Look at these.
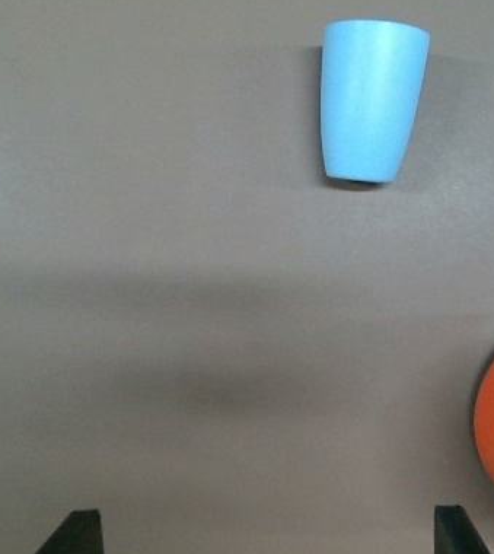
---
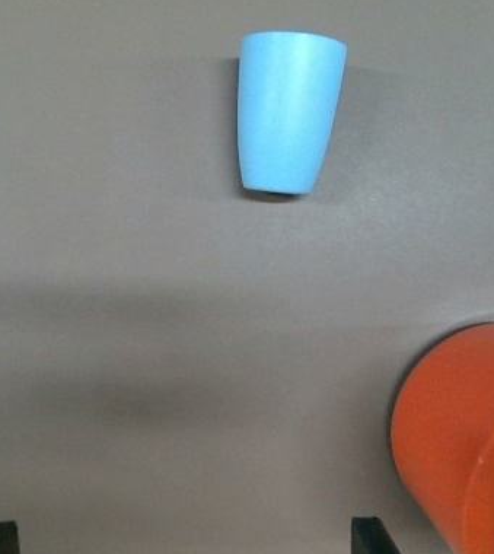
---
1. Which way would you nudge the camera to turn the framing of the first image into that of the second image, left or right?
Right.
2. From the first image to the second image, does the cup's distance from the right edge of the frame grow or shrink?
Grow.
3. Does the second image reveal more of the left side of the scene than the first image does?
No.
